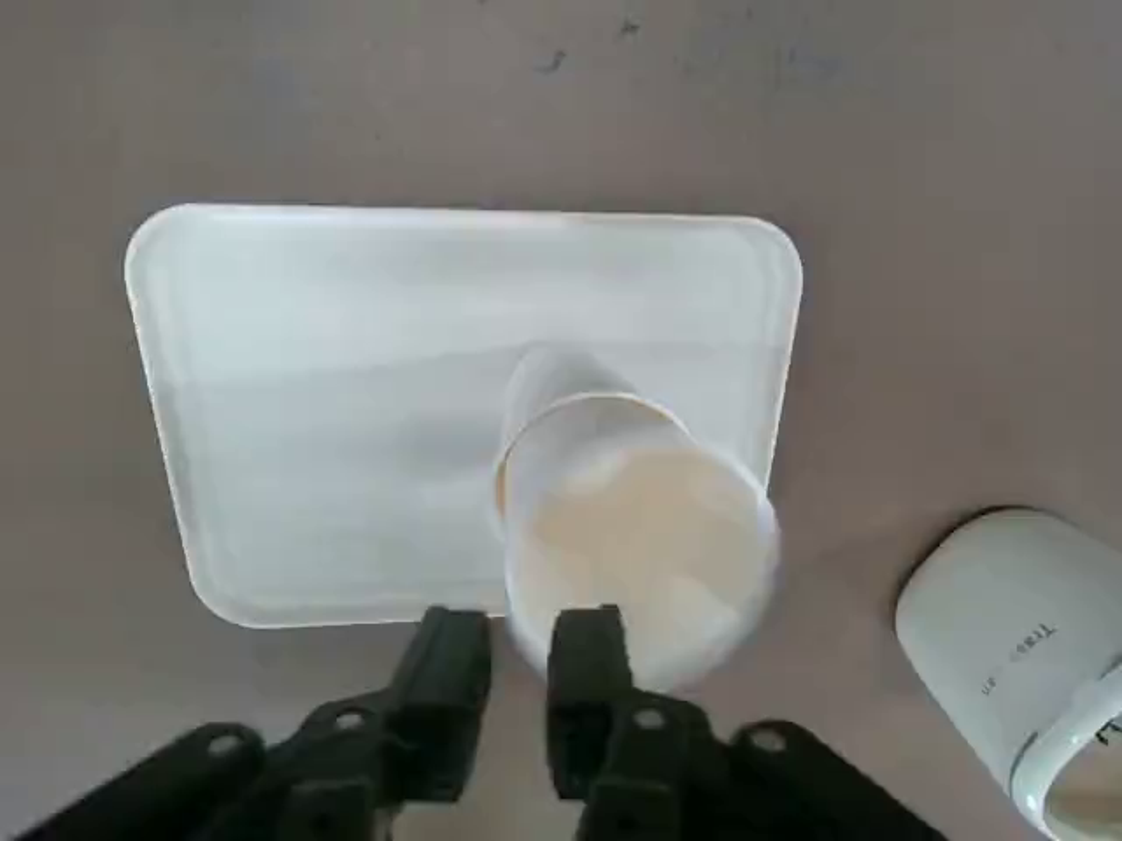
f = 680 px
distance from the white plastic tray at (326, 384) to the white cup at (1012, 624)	36 centimeters
